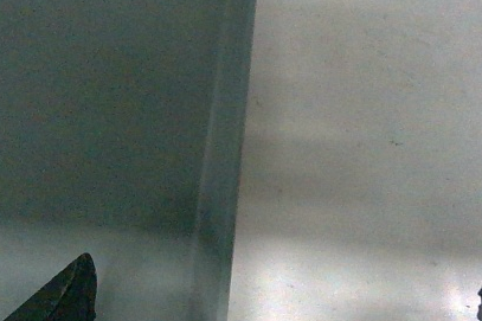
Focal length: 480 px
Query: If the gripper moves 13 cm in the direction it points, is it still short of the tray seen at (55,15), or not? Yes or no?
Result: no
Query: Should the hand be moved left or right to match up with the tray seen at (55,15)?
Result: left
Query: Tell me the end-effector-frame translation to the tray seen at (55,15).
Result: 6.9 cm to the left, then 3.5 cm up, then 7.3 cm forward
